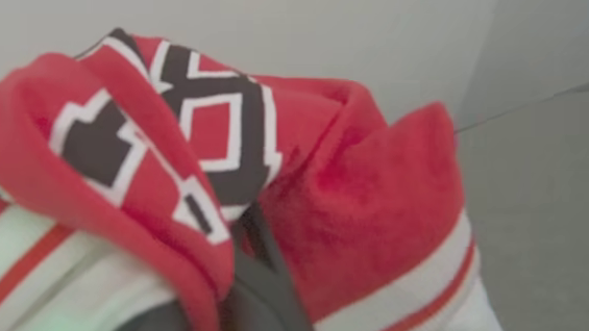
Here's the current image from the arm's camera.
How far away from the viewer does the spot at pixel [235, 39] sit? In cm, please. Maybe 54.3cm.
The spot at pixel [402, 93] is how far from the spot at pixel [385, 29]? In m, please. The distance is about 0.138m.
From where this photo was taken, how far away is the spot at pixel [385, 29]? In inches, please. 26.0in from the camera.
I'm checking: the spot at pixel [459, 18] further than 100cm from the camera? No.
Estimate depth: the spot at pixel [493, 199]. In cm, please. Depth: 57.2cm.
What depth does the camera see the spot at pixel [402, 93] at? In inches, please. That's 30.5in.
